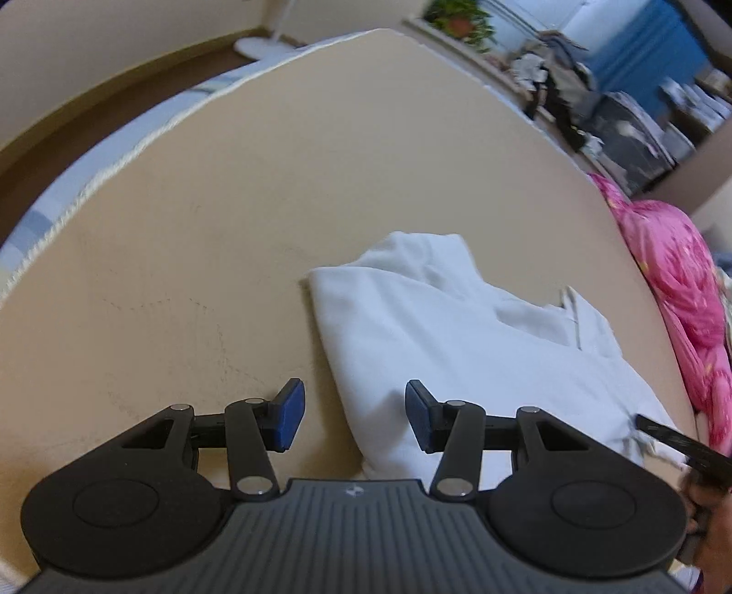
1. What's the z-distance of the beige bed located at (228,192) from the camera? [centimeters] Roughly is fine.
22 cm or so.
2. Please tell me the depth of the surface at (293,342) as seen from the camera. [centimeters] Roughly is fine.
Depth: 18 cm.
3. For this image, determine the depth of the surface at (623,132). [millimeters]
The depth is 1343 mm.
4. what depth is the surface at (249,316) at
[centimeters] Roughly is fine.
About 18 cm.
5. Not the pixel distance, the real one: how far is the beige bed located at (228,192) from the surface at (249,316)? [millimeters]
~97 mm
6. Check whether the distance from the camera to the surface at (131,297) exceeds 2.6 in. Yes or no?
Yes
